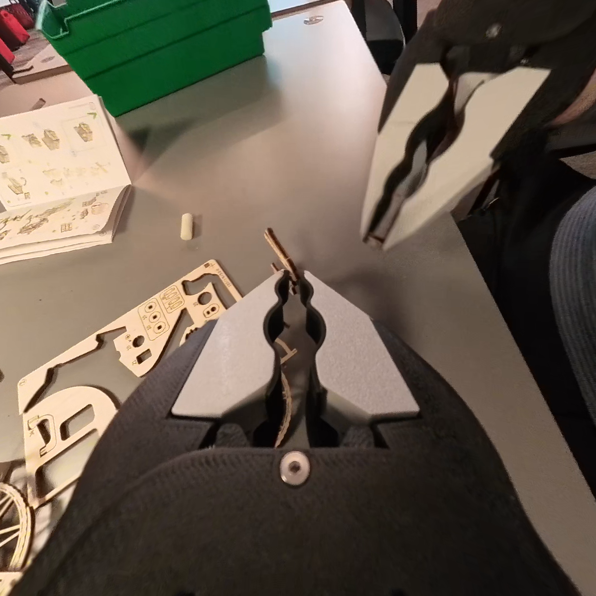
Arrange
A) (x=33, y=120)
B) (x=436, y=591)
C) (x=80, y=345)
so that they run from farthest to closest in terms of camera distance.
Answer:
1. (x=33, y=120)
2. (x=80, y=345)
3. (x=436, y=591)

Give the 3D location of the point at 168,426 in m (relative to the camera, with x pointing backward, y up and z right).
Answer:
(-0.061, -0.031, -0.031)

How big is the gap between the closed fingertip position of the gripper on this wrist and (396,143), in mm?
94

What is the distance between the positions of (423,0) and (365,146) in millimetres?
3288

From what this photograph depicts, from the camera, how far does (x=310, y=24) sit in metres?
0.44

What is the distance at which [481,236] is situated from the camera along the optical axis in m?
0.27

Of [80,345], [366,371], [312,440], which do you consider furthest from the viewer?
[80,345]

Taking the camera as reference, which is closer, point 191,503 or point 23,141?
point 191,503

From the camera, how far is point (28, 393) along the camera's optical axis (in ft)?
0.58

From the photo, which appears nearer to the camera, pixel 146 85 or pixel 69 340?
pixel 69 340

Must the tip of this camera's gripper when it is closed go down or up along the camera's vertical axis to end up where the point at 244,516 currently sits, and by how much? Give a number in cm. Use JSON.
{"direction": "down", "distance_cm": 5.3}

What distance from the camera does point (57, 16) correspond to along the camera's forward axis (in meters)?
0.40

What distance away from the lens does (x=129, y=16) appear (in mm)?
312

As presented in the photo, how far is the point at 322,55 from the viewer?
37.5 cm

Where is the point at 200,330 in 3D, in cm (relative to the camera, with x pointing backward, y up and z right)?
(-9.1, -1.2, -3.5)

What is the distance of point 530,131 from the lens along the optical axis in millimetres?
115

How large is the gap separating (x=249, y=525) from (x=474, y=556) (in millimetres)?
37

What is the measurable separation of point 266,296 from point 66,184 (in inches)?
13.33

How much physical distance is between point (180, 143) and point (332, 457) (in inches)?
15.18

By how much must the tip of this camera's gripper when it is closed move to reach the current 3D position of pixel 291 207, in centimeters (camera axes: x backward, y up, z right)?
(-7.8, 6.8, -0.7)

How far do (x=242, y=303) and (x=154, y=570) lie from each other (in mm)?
77

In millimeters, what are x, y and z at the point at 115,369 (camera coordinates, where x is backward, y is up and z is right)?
(-180, -51, -132)

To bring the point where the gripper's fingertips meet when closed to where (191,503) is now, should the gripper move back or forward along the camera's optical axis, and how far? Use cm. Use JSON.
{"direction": "back", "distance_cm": 10.7}

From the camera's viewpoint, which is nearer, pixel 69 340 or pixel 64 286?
pixel 69 340

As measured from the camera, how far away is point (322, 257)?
0.649ft

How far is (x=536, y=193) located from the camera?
0.790 feet

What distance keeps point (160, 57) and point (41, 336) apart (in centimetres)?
40.2
